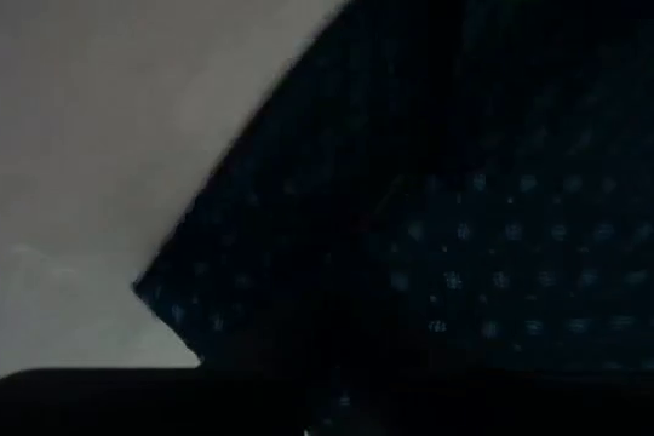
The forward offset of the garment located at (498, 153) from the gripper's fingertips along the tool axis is 3 inches.
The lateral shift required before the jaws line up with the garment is 3 inches right.
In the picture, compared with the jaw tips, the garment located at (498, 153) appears higher.
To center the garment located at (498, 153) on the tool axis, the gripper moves 3 inches right and 1 inch up.
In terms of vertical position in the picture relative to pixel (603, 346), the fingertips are further up.
